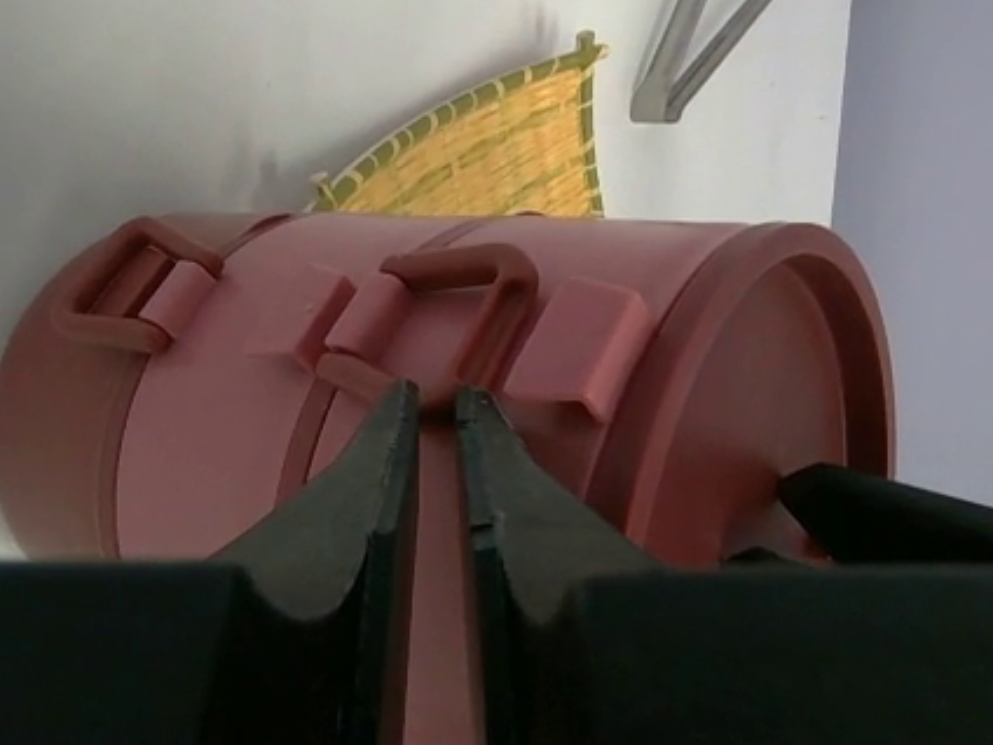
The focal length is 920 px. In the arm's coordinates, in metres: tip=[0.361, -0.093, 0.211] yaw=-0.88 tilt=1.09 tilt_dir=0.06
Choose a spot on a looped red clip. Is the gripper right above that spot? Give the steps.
Looped red clip: pixel (455, 282)
Where the gripper would land: (427, 403)
Error right in the picture: about 0.021 m
Error up in the picture: about 0.019 m
Picture right, in the arm's axes = (cos(yaw), sin(yaw)) = (cos(-0.88), sin(-0.88)) = (0.637, -0.771)
Picture up, in the arm's axes = (-sin(yaw), cos(yaw)) = (0.771, 0.637)
Move = error right * picture right + error up * picture up = 0.021 * (0.637, -0.771) + 0.019 * (0.771, 0.637) = (0.028, -0.004) m
Target = tip + move = (0.361, -0.093) + (0.028, -0.004) = (0.389, -0.097) m
Length of the move = sqrt(0.028^2 + (-0.004)^2) = 0.028 m
Lined up (within 0.02 m)? 0.028 >= 0.02, so no
